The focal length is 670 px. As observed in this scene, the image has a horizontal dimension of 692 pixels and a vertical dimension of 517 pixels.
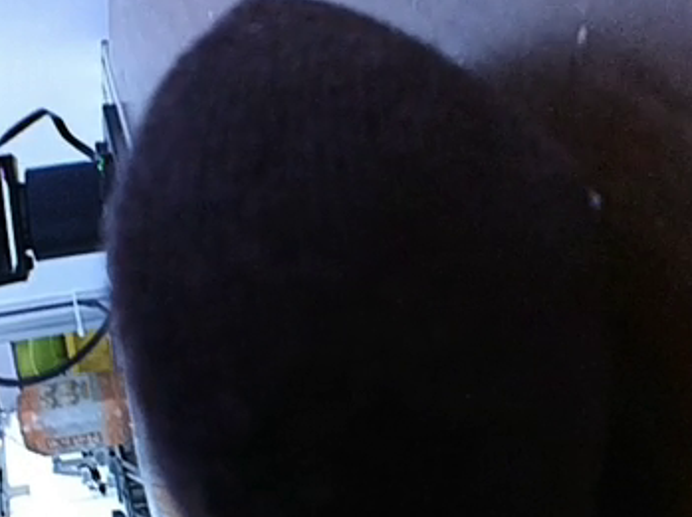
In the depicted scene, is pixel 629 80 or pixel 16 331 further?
pixel 16 331

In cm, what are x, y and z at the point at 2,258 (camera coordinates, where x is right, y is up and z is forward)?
(-21.6, 0.4, 38.7)

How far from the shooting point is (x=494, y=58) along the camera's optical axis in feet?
0.214

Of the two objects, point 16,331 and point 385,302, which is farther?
point 16,331

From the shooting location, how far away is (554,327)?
0.054 meters

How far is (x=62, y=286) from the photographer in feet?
2.247

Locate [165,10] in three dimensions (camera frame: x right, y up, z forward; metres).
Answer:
(-0.068, 0.096, 0.241)

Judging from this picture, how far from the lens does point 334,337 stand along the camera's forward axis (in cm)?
5.4

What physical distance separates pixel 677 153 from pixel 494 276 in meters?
0.018

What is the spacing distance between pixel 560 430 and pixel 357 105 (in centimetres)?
3.3

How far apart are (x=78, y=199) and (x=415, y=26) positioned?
374mm

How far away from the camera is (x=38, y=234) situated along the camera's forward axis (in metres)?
0.398

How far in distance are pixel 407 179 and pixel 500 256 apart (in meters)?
0.010

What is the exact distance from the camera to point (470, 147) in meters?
0.057

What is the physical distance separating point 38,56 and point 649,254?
2.013ft

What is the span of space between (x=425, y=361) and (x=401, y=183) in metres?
0.015

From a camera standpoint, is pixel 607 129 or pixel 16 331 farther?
pixel 16 331

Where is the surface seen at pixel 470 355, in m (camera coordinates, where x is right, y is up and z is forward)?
(0.010, -0.008, 0.054)

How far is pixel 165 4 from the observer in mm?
244

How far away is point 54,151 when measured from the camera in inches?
23.56

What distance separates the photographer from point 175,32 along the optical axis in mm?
230
